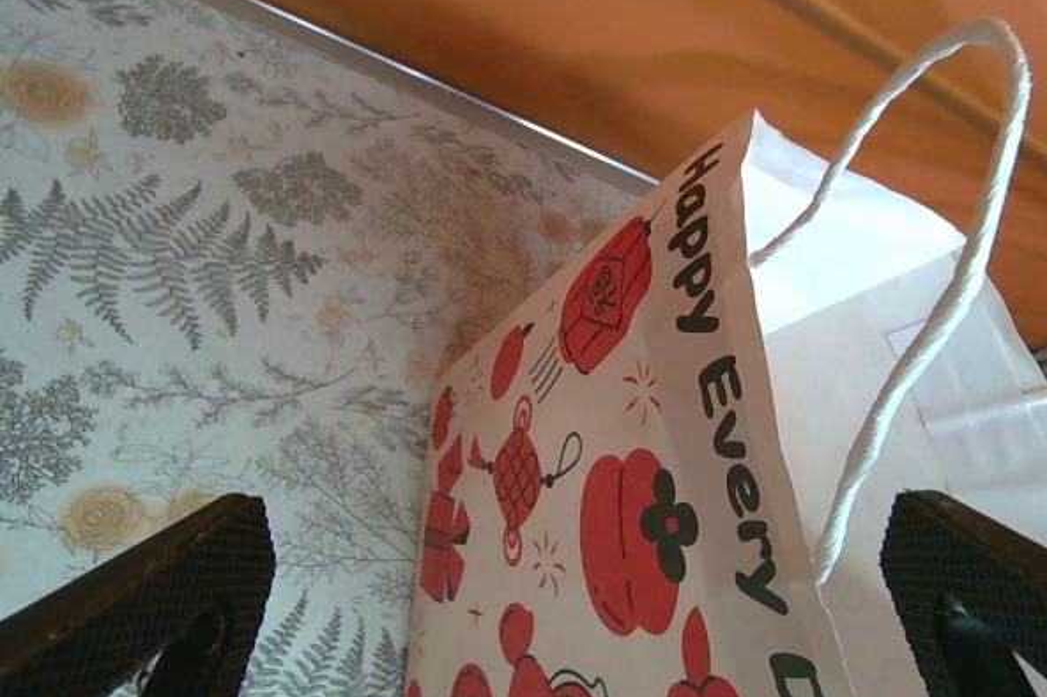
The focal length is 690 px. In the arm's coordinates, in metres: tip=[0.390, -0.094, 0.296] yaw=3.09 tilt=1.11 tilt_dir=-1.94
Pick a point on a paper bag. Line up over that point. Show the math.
Paper bag: at (614, 563)
Going straight down, the gripper lands at: (245, 653)
Offset right in the picture ≈ 0.075 m
Offset up in the picture ≈ 0.018 m
Picture right, in the arm's axes = (cos(yaw), sin(yaw)) = (cos(3.09), sin(3.09)) = (-0.999, 0.052)
Picture up, in the arm's axes = (-sin(yaw), cos(yaw)) = (-0.052, -0.999)
Move = offset right × picture right + offset up × picture up = 0.075 × (-0.999, 0.052) + 0.018 × (-0.052, -0.999) = (-0.076, -0.014) m
New position = tip + move = (0.390, -0.094) + (-0.076, -0.014) = (0.314, -0.108) m
Distance to move = √((-0.076)² + (-0.014)²) = 0.077 m
Lined up before moving (within 0.02 m)? 0.077 ≥ 0.02, so no
